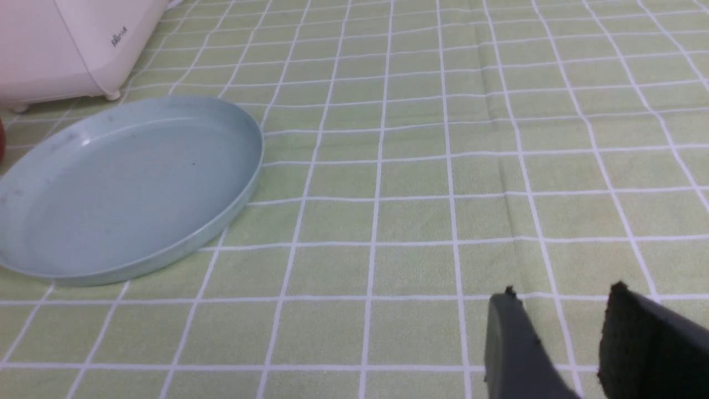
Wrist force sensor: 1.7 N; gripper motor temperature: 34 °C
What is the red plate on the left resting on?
The plate is pale blue-grey rather than red, and it rests on a green surface with a white grid.
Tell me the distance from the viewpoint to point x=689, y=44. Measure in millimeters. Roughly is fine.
396
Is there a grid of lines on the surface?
Yes, pale lines form a grid across the surface.
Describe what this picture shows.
A round, pale blue-grey plate sits on a green surface with a white grid pattern, with part of a white object behind it and dark gripper fingers at the lower right.
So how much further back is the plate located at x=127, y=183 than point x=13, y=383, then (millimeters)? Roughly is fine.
108
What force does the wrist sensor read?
1.7 N
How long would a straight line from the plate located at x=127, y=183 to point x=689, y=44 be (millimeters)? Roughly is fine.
442
